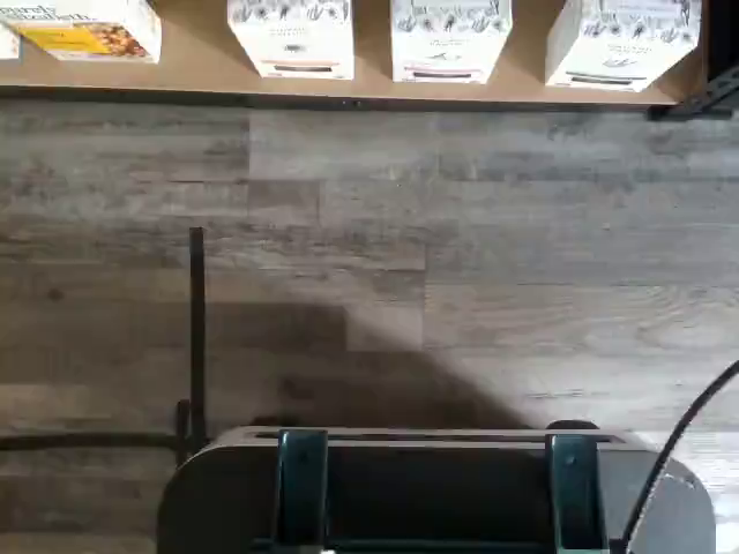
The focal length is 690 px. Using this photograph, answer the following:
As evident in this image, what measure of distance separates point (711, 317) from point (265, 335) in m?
0.611

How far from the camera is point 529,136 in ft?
3.145

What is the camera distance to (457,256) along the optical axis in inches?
37.73

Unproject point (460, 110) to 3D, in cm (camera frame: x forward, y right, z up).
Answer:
(95.8, 11.1, 24.7)

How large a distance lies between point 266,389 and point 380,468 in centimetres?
41.3

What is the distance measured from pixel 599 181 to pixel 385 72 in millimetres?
328

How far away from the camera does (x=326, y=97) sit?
91.3 centimetres

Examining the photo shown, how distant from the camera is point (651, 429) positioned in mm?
952

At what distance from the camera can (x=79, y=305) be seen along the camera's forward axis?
0.971 meters

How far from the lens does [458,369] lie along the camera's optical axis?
95.7cm

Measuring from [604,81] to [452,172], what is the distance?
0.225 metres

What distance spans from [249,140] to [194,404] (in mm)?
374

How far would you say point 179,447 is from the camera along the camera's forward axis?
0.965 metres

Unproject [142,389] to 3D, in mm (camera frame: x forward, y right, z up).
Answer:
(968, -328, -138)

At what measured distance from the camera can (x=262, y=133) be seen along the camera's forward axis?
96.8cm

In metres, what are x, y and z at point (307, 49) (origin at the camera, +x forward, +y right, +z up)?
(0.785, -0.081, 0.270)

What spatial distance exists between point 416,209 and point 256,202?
0.728ft

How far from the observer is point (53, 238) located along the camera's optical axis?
3.192ft
